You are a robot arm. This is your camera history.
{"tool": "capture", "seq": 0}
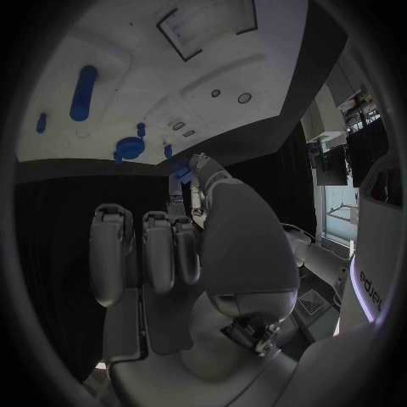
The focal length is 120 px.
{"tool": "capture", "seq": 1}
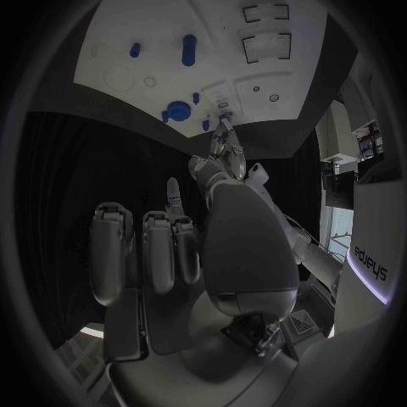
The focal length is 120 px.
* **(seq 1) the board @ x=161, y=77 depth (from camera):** 15.7 cm
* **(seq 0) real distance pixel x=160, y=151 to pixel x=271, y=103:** 28.3 cm
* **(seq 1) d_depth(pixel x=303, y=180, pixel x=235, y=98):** 79.6 cm
